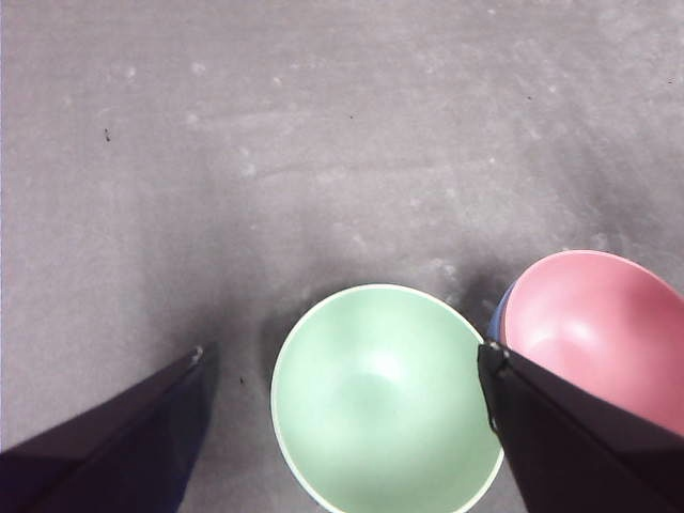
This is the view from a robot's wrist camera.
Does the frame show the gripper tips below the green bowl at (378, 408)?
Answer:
no
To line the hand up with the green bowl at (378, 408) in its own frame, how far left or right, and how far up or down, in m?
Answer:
right: 0.021, down: 0.162
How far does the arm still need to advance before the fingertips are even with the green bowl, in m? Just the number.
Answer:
0.186
